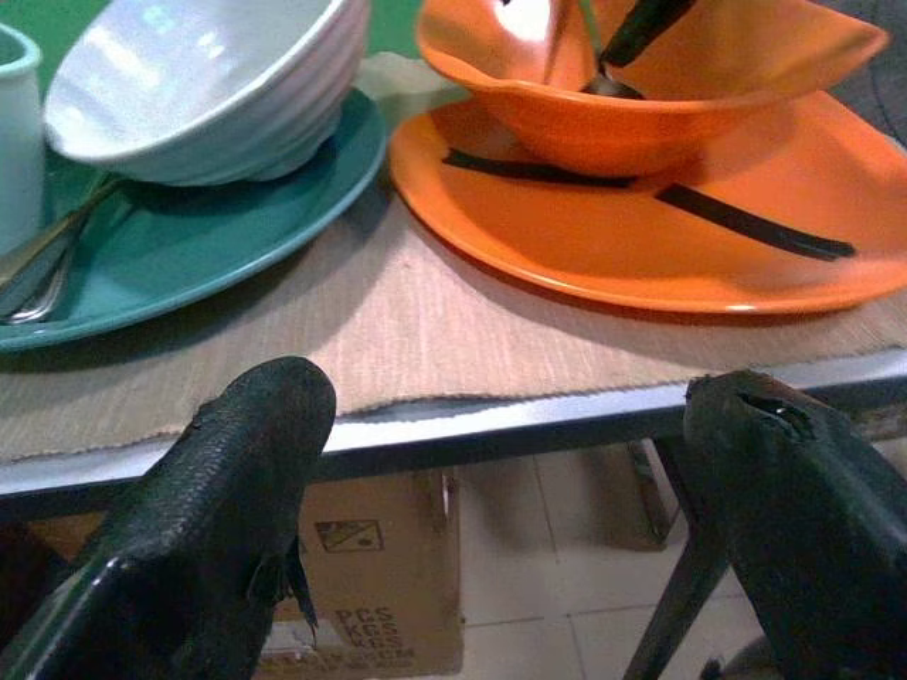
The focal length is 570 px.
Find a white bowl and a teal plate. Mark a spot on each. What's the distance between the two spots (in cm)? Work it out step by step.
White bowl: pixel (175, 91), depth ≈ 25.5 cm
Teal plate: pixel (159, 248), depth ≈ 21.3 cm
Difference across the image ≈ 7.9 cm
Depth difference = 25.5 − 21.3 = 4.2 cm
Straight-line distance = √(difference across the image² + depth difference²) = √(7.9² + 4.2²) = 8.9 cm
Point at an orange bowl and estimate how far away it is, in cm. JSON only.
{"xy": [734, 57], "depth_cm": 24.0}
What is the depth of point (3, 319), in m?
0.180
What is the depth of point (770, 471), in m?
0.073
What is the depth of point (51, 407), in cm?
17.1
